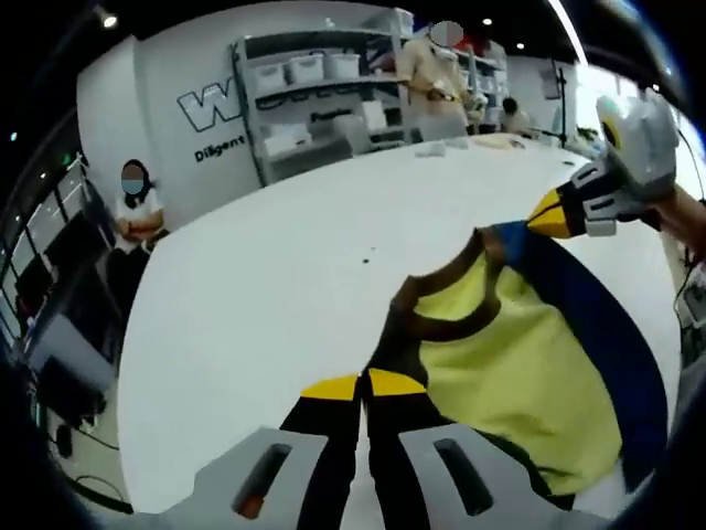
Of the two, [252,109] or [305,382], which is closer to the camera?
[305,382]

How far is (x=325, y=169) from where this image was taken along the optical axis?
0.81 meters

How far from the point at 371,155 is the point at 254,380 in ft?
3.04

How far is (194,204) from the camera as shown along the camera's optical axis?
73.02 inches

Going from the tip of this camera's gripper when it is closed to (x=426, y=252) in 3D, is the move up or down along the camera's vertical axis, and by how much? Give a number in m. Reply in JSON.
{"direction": "up", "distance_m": 0.070}

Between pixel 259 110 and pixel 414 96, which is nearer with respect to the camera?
pixel 414 96

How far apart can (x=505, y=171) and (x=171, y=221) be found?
2.60 metres

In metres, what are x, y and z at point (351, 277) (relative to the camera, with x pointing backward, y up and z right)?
(-0.326, -0.018, -0.010)

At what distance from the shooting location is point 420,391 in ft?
0.27

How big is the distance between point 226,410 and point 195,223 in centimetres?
65.9

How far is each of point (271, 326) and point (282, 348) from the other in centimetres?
4.0

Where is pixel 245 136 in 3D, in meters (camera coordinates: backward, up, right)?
(-1.873, 1.271, -1.115)

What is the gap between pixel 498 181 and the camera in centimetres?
55.5

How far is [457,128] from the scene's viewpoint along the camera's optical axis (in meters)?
1.18

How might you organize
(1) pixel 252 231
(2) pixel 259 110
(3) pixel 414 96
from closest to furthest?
(1) pixel 252 231, (3) pixel 414 96, (2) pixel 259 110

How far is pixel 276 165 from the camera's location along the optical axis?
1.96 meters

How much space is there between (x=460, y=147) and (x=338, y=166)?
0.59 meters

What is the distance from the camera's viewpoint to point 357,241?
0.40 m

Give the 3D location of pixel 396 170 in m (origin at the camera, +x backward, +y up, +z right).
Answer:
(-0.693, 0.298, 0.121)

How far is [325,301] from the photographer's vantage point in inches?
11.64

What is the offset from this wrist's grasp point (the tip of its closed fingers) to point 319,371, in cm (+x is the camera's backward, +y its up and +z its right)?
(-9.5, -5.8, -3.7)

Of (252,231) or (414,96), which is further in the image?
(414,96)

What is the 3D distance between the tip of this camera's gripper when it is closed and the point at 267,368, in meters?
0.15

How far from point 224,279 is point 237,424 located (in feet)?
0.86

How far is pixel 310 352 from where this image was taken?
238 millimetres

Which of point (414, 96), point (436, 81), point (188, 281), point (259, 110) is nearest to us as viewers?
point (188, 281)

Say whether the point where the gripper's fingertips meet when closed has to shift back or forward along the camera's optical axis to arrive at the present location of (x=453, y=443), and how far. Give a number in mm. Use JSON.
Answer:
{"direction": "back", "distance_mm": 73}
